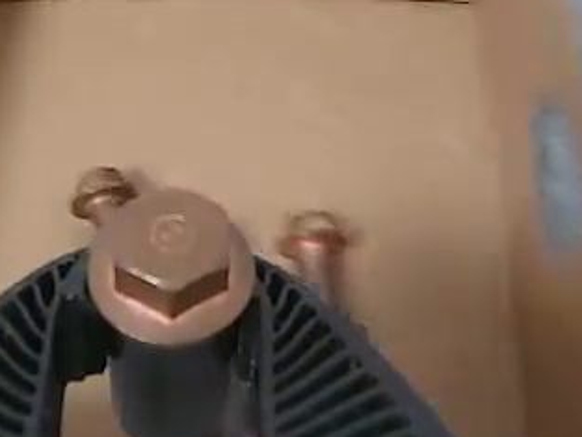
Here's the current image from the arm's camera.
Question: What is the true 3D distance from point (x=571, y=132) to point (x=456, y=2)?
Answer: A straight line from point (x=571, y=132) to point (x=456, y=2) would be 0.099 metres long.

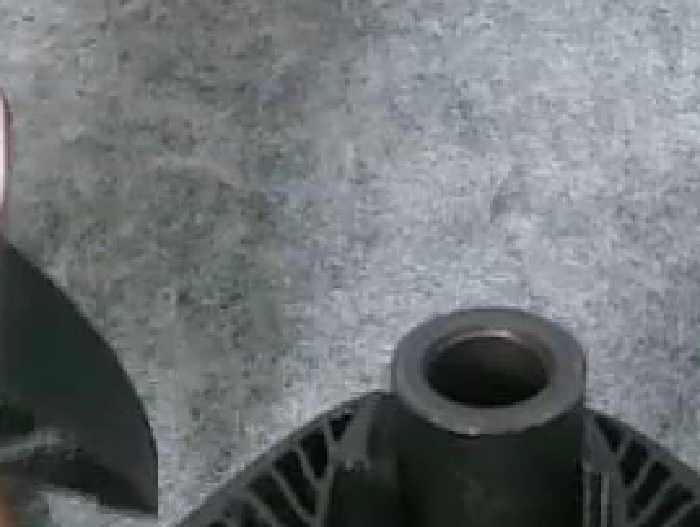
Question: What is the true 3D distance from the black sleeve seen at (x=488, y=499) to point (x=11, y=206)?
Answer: A straight line from the black sleeve seen at (x=488, y=499) to point (x=11, y=206) would be 0.187 metres long.

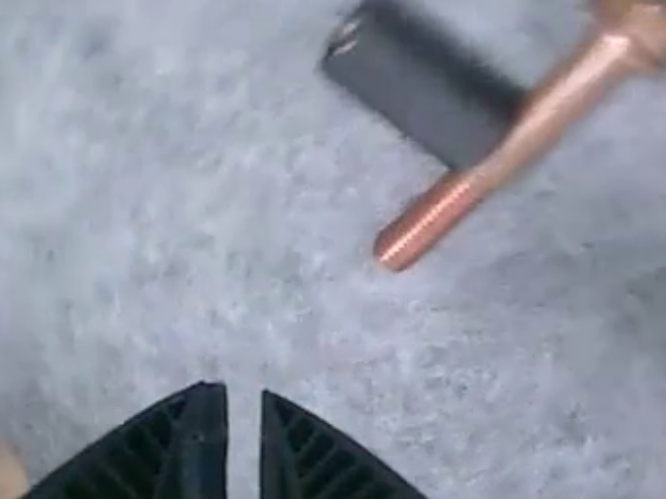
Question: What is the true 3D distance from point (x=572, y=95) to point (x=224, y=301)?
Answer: A straight line from point (x=572, y=95) to point (x=224, y=301) would be 0.091 metres long.

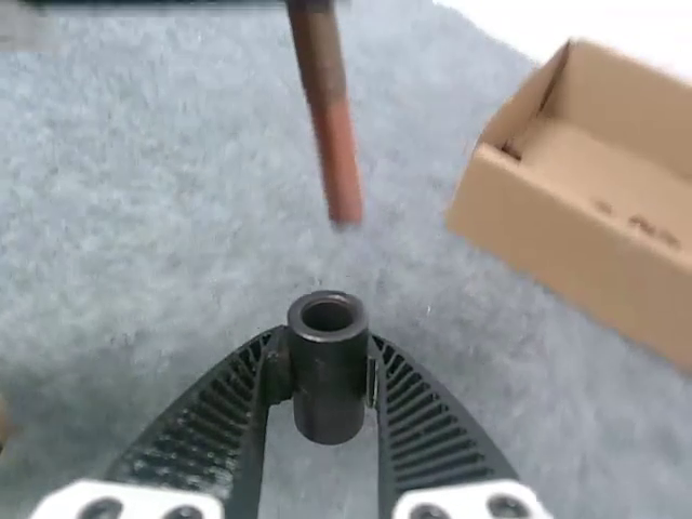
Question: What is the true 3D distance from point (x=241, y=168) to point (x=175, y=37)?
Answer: A straight line from point (x=241, y=168) to point (x=175, y=37) would be 0.167 metres long.

